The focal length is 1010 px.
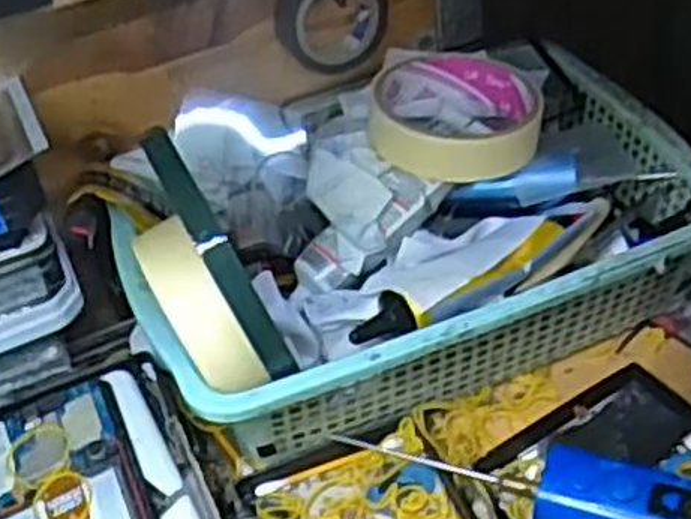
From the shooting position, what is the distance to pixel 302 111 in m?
0.547

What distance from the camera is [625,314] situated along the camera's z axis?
486 millimetres

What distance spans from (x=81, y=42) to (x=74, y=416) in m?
0.174

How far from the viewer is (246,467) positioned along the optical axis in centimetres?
45.8

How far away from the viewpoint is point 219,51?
519mm

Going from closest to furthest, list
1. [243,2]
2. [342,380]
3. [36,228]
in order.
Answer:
[342,380], [36,228], [243,2]

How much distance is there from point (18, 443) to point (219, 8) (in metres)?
0.228

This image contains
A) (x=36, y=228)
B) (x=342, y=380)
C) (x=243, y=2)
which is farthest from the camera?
(x=243, y=2)

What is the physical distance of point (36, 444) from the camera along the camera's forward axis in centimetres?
44.7

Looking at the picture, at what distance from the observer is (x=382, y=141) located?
500 mm

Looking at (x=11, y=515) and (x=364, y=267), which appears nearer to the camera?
(x=11, y=515)

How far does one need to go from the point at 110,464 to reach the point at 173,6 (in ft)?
0.718

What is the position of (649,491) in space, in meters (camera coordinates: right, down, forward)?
(0.119, 0.090, 0.384)

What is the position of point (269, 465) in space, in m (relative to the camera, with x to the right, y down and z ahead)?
(-0.035, 0.094, 0.457)

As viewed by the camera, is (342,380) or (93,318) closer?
(342,380)

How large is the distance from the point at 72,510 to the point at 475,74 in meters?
0.295

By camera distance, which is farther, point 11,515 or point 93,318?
point 93,318

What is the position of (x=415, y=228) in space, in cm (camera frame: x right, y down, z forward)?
(3.5, -1.5, 49.4)

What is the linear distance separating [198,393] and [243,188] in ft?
0.494

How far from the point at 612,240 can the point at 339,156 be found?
13.8cm

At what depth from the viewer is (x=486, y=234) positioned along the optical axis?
0.496m

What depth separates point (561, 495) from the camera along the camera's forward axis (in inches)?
15.47

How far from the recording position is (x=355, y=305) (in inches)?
18.51
